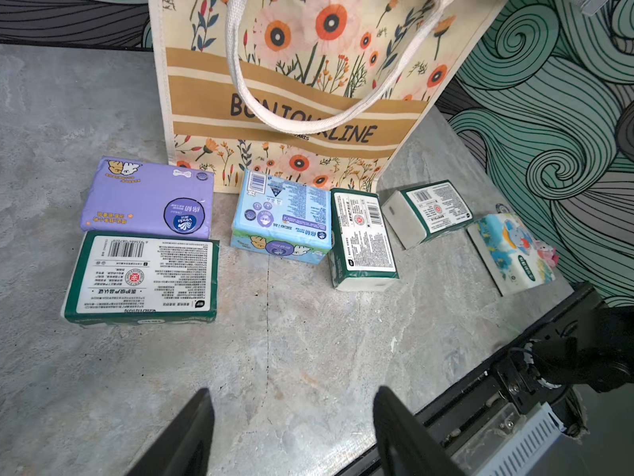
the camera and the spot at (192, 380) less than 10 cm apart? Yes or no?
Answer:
no
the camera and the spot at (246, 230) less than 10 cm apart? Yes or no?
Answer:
no
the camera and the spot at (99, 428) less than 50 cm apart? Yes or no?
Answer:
yes
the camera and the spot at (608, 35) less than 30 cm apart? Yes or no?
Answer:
no
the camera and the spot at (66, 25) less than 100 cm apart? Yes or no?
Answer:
yes
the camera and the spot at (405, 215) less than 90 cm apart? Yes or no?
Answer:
yes
